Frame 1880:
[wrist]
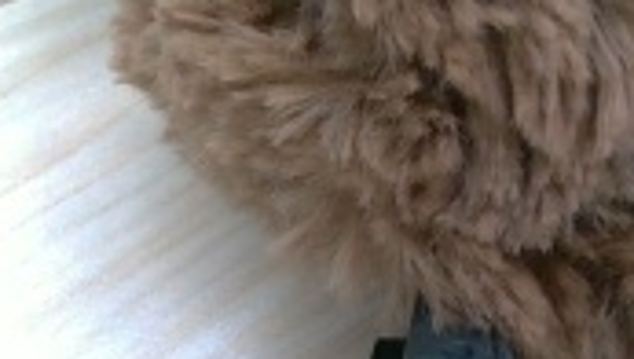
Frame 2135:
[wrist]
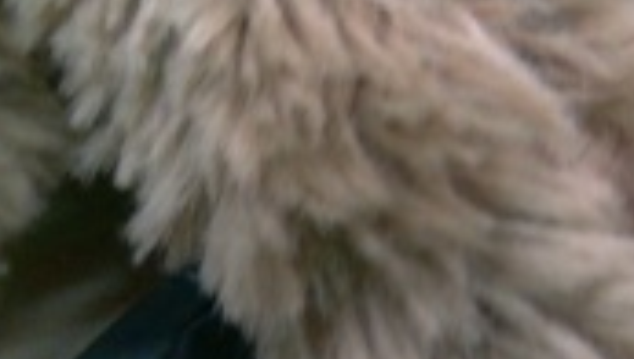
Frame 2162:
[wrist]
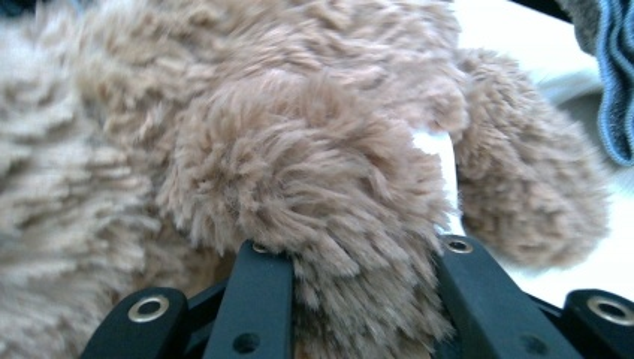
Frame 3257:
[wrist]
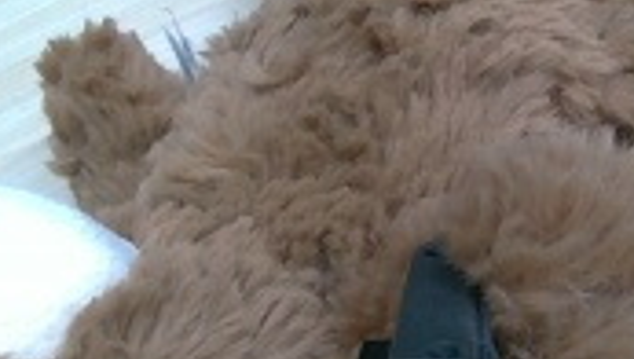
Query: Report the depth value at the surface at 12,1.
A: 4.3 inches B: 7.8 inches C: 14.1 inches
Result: C
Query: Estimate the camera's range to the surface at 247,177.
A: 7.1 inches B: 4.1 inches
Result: A
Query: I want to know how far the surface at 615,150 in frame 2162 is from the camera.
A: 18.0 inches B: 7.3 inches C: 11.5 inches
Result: B
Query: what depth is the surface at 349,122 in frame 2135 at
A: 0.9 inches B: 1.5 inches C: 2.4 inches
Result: C
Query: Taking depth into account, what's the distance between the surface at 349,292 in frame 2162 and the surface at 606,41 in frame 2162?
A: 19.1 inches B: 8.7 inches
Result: B
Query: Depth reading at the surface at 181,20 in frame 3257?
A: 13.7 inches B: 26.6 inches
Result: A
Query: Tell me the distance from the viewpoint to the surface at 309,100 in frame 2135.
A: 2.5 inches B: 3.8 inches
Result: A
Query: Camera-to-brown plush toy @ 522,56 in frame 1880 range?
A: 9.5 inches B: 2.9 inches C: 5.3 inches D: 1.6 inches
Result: B
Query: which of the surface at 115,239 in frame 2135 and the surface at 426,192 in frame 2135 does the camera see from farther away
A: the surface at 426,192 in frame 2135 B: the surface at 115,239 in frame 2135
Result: B
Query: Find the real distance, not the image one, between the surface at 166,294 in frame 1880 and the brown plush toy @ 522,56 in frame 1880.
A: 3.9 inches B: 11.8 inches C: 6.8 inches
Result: A
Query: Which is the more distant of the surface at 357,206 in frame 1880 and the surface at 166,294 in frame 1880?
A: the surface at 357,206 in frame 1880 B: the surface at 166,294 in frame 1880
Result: B
